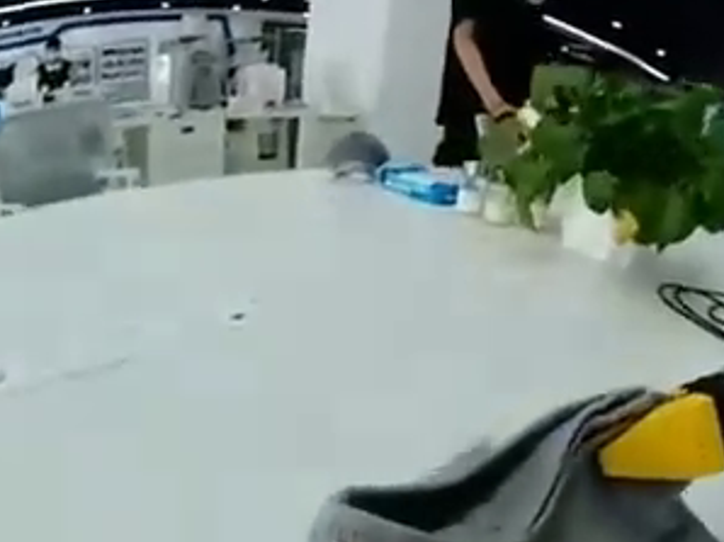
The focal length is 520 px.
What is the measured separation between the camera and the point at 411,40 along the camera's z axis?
122.64 inches

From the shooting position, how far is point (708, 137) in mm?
555

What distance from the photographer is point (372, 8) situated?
309.9 cm

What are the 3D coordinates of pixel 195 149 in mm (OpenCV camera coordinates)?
(-826, -642, 2465)

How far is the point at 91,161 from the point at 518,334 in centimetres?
221.6

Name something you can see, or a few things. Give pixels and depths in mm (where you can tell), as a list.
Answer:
- potted plant (620, 151): 588 mm
- white table (1, 467): 229 mm
- coiled black cable (717, 314)
- person (499, 30): 1510 mm

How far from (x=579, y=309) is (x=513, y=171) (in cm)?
25.4

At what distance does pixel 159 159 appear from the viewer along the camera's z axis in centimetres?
239.4

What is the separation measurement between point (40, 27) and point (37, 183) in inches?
190.17

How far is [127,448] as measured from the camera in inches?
10.14

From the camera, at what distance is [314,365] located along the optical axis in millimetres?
355

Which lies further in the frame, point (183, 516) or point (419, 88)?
point (419, 88)

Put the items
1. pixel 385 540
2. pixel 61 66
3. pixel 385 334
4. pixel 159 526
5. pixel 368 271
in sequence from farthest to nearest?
pixel 61 66
pixel 368 271
pixel 385 334
pixel 159 526
pixel 385 540

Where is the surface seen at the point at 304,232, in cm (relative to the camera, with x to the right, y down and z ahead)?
(-7.2, -5.1, 65.4)

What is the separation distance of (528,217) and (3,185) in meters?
2.029

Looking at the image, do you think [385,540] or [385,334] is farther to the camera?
[385,334]

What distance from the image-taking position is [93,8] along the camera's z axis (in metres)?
5.189

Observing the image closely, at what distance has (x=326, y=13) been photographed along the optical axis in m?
3.533
